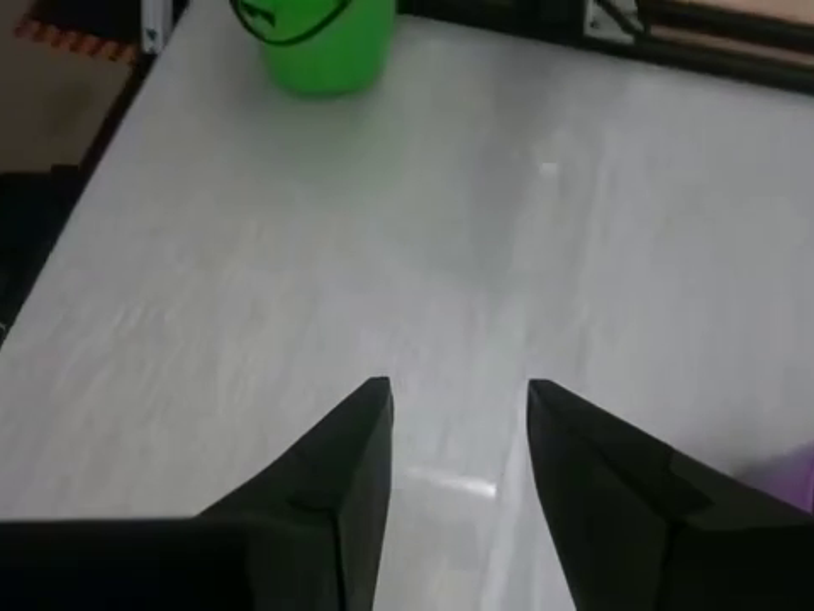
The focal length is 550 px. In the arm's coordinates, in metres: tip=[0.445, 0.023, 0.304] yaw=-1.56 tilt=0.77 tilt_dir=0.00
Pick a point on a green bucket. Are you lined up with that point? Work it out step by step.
Green bucket: pixel (323, 36)
Spot straight below the gripper: (420, 506)
Gap right in the picture ~ -0.074 m
Gap up in the picture ~ 0.338 m
Picture right, in the arm's axes = (cos(yaw), sin(yaw)) = (cos(-1.56), sin(-1.56)) = (0.011, -1.000)
Picture up, in the arm's axes = (-sin(yaw), cos(yaw)) = (1.000, 0.011)
Move = gap right * picture right + gap up * picture up = -0.074 * (0.011, -1.000) + 0.338 * (1.000, 0.011) = (0.337, 0.078) m
Target = tip + move = (0.445, 0.023) + (0.337, 0.078) = (0.782, 0.101) m
Distance to move = sqrt(0.337**2 + 0.078**2) = 0.346 m
Lined up (within 0.02 m)? 0.346 >= 0.02, so no
